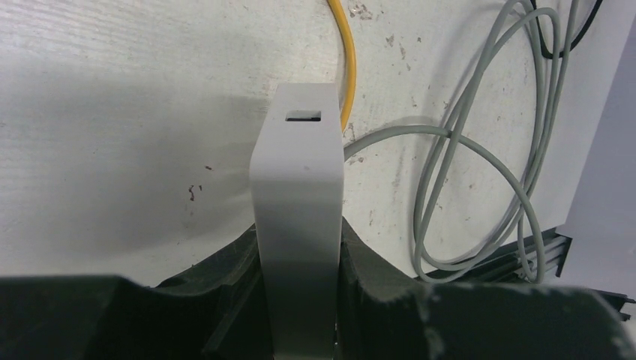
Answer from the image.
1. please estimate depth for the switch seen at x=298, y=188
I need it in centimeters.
Around 7.7 cm.
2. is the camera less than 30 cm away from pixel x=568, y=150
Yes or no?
No.
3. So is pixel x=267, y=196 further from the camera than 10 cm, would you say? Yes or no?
No.
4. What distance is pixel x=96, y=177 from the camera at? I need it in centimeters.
Around 14.7 cm.
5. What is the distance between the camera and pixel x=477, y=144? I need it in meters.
Around 0.327 m.
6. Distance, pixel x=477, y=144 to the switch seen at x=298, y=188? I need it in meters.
Around 0.303 m.
